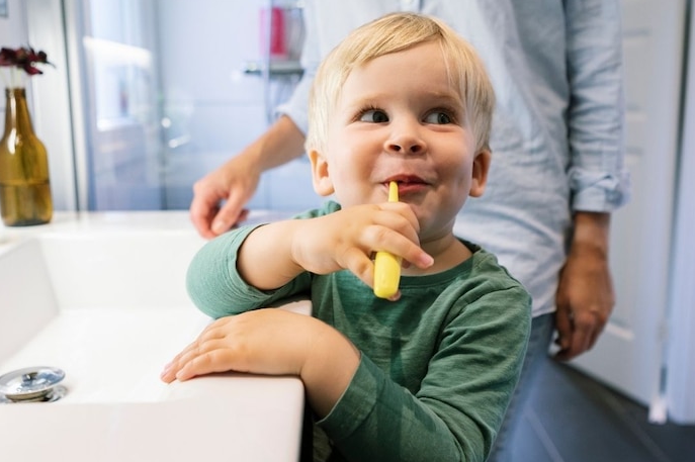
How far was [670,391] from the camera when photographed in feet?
6.92

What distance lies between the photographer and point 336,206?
0.79m

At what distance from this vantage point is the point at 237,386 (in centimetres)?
49

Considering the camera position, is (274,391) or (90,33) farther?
(90,33)

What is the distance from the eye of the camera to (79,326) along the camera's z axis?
97cm

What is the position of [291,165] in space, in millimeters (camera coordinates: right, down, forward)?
(-108, -128, 1412)

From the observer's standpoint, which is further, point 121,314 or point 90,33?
point 90,33

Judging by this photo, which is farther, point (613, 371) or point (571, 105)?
point (613, 371)

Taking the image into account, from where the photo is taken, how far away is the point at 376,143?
606mm

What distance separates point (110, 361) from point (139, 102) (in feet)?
2.43

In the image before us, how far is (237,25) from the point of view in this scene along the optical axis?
1461 mm

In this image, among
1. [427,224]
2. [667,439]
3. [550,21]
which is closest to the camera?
[427,224]

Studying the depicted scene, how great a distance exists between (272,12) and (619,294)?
148 centimetres

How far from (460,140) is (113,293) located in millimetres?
612

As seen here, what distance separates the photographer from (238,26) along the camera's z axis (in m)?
1.46

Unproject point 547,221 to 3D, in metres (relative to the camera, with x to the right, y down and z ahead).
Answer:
(0.24, -0.01, 0.86)

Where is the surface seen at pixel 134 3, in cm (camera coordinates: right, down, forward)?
(-41, -43, 138)

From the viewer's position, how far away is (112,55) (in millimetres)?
1350

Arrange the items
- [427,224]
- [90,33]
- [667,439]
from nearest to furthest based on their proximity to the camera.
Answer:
1. [427,224]
2. [90,33]
3. [667,439]

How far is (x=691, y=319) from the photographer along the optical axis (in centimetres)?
201

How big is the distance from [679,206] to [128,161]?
4.87 feet

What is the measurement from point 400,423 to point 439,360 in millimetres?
92

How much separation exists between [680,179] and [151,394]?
1.72m
